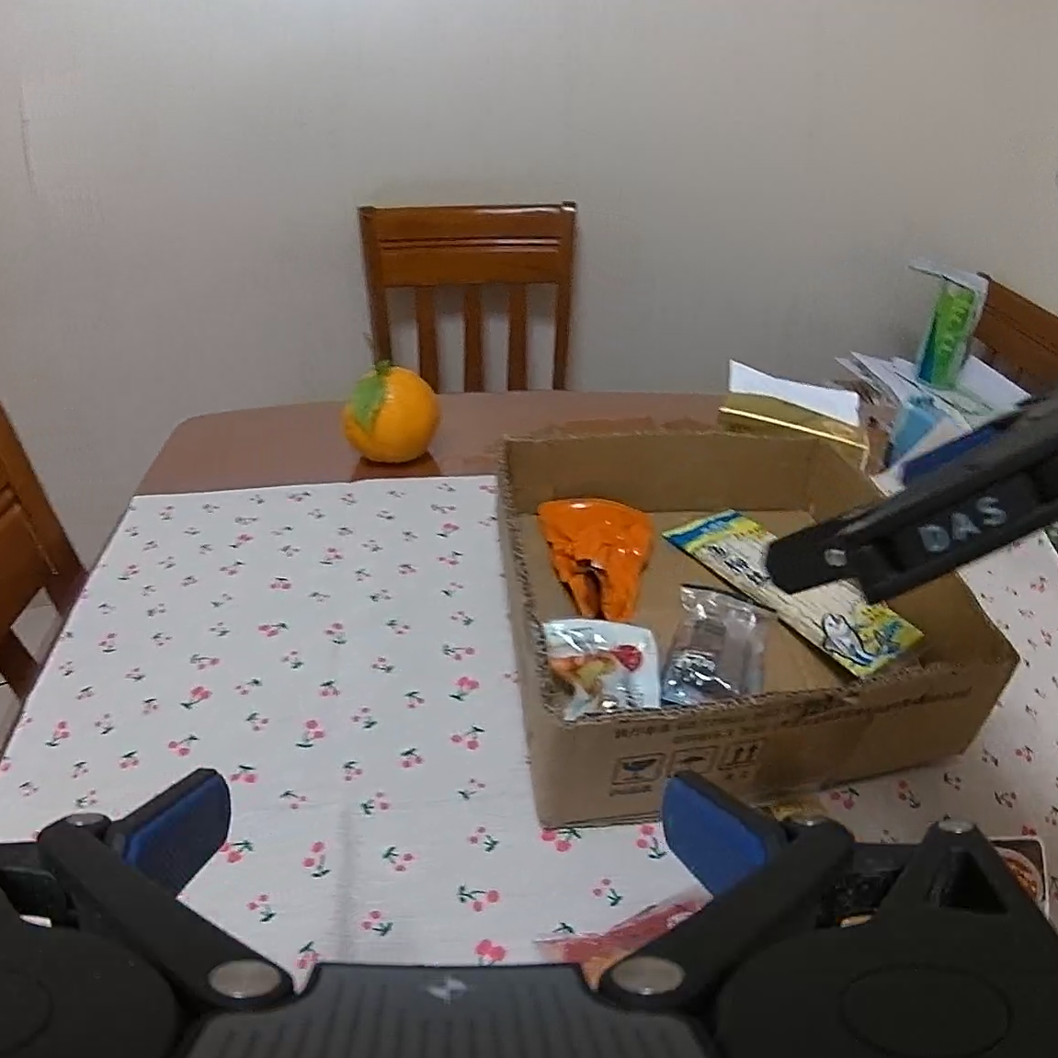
With the camera looking straight north, which compass direction, west or east, leads from the orange pack toward the orange fruit at [391, 426]?
=> west
From the camera's view, which side of the orange fruit at [391, 426] faces away from the orange pack, right or left, so a sideways reach there won't hit the orange pack?
=> left
